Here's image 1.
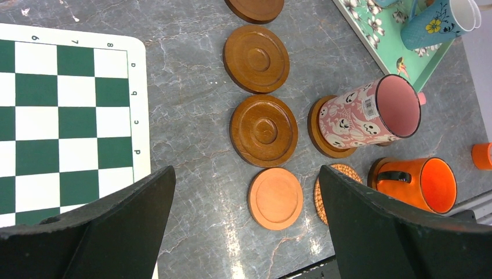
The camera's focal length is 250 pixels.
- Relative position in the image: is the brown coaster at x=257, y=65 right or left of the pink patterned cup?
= left
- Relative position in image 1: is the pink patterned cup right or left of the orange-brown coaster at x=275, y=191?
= right
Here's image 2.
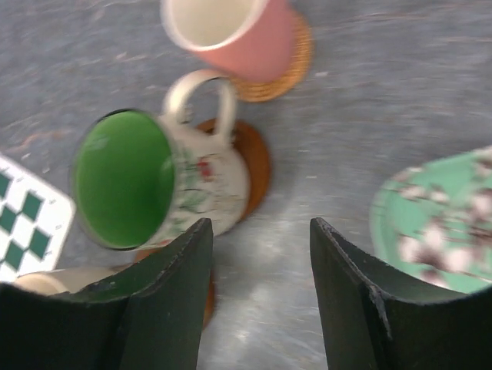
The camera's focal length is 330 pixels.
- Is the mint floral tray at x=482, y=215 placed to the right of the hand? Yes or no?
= Yes.
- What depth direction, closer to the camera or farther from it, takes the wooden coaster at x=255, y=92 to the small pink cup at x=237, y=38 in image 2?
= closer
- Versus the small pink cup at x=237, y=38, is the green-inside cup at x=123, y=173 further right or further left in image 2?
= left
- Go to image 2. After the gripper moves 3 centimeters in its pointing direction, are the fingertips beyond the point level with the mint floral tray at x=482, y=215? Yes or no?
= No.
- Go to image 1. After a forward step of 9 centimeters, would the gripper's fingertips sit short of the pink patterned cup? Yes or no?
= Yes.
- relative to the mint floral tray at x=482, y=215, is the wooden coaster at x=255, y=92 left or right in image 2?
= left
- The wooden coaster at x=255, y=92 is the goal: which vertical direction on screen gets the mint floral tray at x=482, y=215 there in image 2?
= up
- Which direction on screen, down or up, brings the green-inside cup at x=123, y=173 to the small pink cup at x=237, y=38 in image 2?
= up
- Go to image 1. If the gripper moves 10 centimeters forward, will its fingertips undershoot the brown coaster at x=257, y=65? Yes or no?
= Yes.
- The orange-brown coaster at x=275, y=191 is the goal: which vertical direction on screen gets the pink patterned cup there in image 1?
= down
